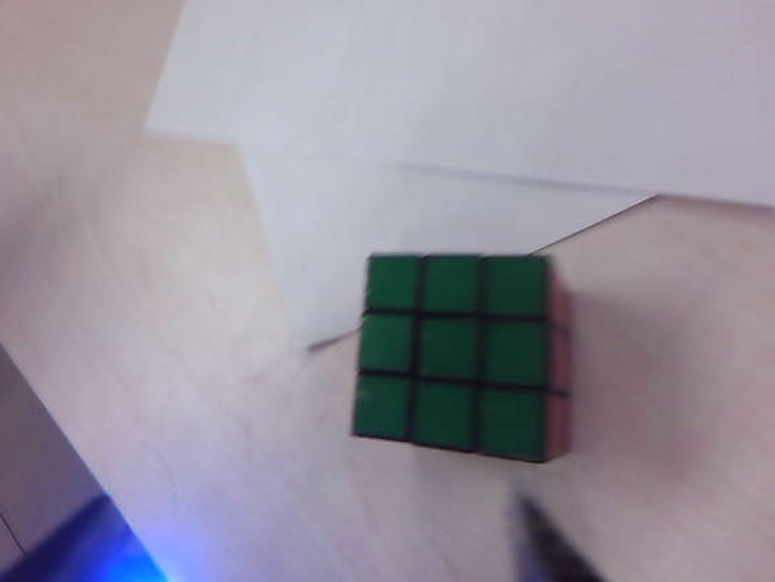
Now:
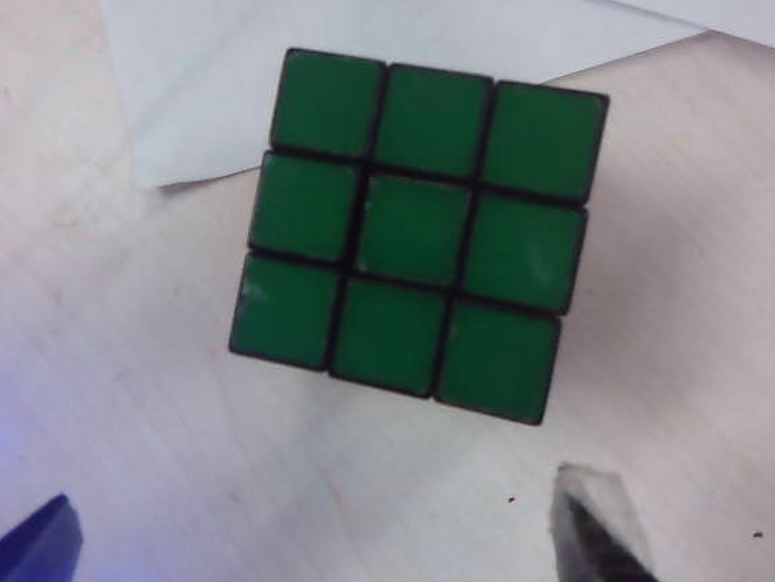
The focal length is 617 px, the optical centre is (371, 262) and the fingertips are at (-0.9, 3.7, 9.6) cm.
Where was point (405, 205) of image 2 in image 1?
[444, 331]
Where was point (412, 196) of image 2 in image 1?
[447, 326]
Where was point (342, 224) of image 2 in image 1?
[409, 348]
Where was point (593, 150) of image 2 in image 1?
[542, 287]
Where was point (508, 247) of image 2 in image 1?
[510, 348]
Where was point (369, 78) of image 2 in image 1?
[414, 265]
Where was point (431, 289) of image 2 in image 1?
[463, 381]
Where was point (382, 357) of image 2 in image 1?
[442, 428]
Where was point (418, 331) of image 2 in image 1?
[462, 408]
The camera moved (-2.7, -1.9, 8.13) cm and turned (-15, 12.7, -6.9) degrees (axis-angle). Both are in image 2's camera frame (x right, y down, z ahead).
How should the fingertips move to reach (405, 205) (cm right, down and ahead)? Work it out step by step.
In image 1: (444, 331)
Lens distortion: small
With the camera's turn undone = (444, 331) rotated by (15, -12.7, 6.9) degrees = (307, 168)
Parallax in x = 307 - 405 = -98 px
Pixels from centre = 307 - 371 = -64 px
Depth = (focal length * move right - pixels from centre * move ahead) / parallax = (617 * (-2.7) - (-64) * 8.13) / (-98) = (-1665.9 - (-520.32)) / (-98) = -1145.58 / (-98) = 11.7 cm
Right of the camera = (x - centre x) * depth / focal length = (405 - 371) * 11.7 / 617 = 0.6 cm
Down from the camera = (y - centre y) * depth / focal length = (205 - 262) * 11.7 / 617 = -1.1 cm
From the fingertips = (right, down, depth) - fingertips = (0.6, -1.1, 11.7) - (-0.9, 3.7, 9.6) = (1.5, -4.8, 2.1) cm
Between the fingers? no
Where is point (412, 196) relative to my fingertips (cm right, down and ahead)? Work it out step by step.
In image 1: (447, 326)
Lens distortion: small
With the camera's turn undone = (447, 326) rotated by (15, -12.7, 6.9) degrees = (311, 164)
Parallax in x = 311 - 412 = -101 px
Pixels from centre = 311 - 371 = -60 px
Depth = (focal length * move right - pixels from centre * move ahead) / parallax = (617 * (-2.7) - (-60) * 8.13) / (-101) = (-1665.9 - (-487.8)) / (-101) = -1178.1 / (-101) = 11.7 cm
Right of the camera = (x - centre x) * depth / focal length = (412 - 371) * 11.7 / 617 = 0.8 cm
Down from the camera = (y - centre y) * depth / focal length = (196 - 262) * 11.7 / 617 = -1.3 cm
From the fingertips = (right, down, depth) - fingertips = (0.8, -1.3, 11.7) - (-0.9, 3.7, 9.6) = (1.7, -5.0, 2.1) cm
Between the fingers? no
